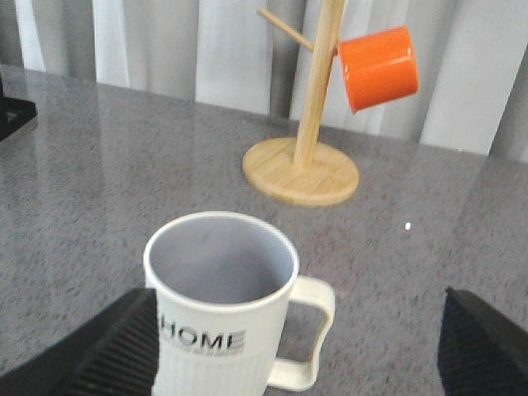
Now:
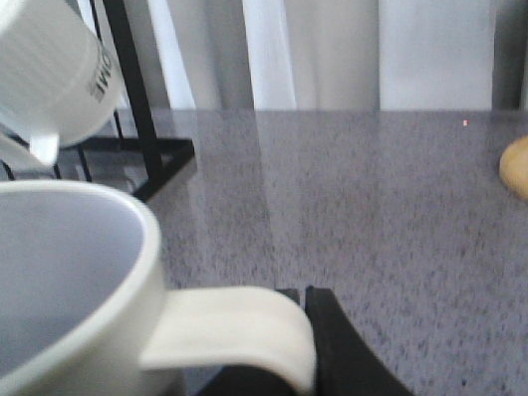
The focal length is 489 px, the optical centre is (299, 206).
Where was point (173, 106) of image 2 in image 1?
[26, 67]
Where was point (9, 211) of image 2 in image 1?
out of view
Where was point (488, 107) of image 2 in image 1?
[266, 113]
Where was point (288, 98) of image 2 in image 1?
[123, 78]
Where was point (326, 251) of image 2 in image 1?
[112, 196]
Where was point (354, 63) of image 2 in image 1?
[178, 61]
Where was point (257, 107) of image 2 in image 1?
[98, 81]
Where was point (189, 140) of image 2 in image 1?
[33, 103]
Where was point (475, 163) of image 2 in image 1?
[233, 152]
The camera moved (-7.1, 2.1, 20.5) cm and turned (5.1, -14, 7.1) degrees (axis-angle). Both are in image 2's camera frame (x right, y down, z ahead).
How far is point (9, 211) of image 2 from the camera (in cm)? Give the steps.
In image 1: out of view, so can't triangulate
Estimated depth ≈ 10.0 cm
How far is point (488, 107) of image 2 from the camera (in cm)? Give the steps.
In image 1: (266, 113)
Lens distortion: small
Corrected for the turn = (266, 113) rotated by (-5.1, 14, -7.1) degrees = (377, 154)
Parallax in x = 377 - 488 = -111 px
Pixels from centre = 377 - 299 = 78 px
Depth = (focal length * move right - pixels from centre * move ahead) / parallax = (489 * (-7.1) - 78 * 20.5) / (-111) = (-3471.9 - 1599) / (-111) = -5070.9 / (-111) = 45.7 cm
